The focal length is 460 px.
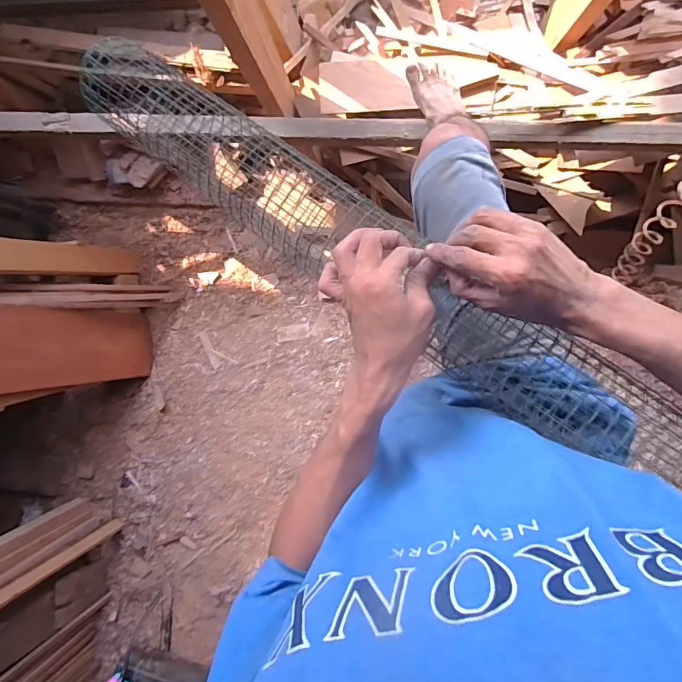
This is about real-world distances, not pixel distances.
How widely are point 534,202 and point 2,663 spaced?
184.5 cm

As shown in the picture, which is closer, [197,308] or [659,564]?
[659,564]

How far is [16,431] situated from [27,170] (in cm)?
88.7

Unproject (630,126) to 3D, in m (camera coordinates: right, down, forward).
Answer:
(0.574, -0.428, 0.857)

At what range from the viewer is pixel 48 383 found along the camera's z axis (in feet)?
4.609

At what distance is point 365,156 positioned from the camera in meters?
1.140

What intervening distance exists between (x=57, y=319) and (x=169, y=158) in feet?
1.918

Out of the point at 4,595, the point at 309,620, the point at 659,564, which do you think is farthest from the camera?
the point at 4,595

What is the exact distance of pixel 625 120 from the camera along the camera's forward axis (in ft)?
2.831

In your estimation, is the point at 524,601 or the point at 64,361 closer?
the point at 524,601

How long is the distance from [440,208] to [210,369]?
3.918 feet

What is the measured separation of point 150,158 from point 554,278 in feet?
4.609

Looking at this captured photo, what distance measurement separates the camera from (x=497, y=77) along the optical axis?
997 millimetres

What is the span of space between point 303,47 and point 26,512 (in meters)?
1.735

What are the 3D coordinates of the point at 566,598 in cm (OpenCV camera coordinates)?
(11.2, 12.6, 23.7)

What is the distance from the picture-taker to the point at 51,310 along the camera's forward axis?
1.351 meters

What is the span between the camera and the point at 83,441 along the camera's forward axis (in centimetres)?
160.7

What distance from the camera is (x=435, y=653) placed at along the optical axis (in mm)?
234

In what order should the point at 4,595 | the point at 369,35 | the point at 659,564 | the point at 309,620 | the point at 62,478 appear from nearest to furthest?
1. the point at 659,564
2. the point at 309,620
3. the point at 369,35
4. the point at 4,595
5. the point at 62,478

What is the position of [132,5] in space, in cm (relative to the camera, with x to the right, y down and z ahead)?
(-68.4, -110.5, 144.4)

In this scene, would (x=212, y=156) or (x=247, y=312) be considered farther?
(x=247, y=312)

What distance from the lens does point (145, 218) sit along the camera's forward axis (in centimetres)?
163.9

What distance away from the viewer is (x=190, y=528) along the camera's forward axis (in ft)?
5.013
